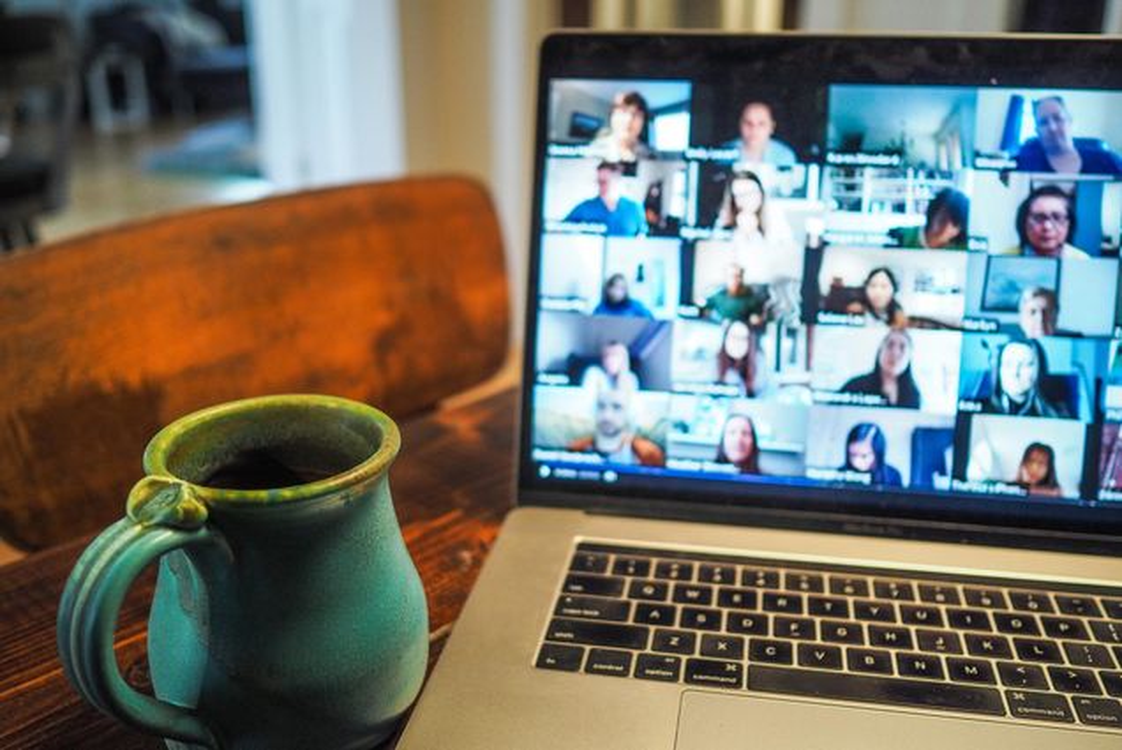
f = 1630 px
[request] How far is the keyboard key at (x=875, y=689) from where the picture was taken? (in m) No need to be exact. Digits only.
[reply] 0.58
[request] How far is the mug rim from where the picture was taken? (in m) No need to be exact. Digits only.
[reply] 0.51
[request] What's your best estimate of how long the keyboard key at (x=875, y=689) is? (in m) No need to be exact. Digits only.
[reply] 0.09
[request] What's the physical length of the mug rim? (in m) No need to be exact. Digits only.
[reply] 0.08
